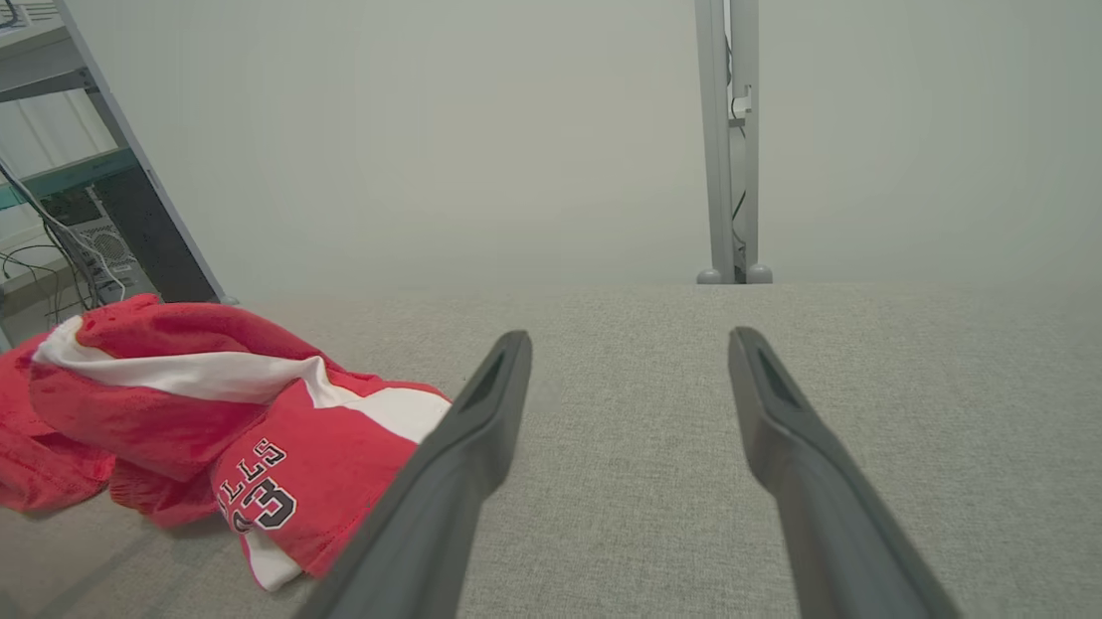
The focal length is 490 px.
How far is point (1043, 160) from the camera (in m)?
0.604
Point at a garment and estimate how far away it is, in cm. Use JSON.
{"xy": [251, 433], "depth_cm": 26.0}
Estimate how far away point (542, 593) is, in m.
0.217
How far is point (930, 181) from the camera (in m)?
0.646
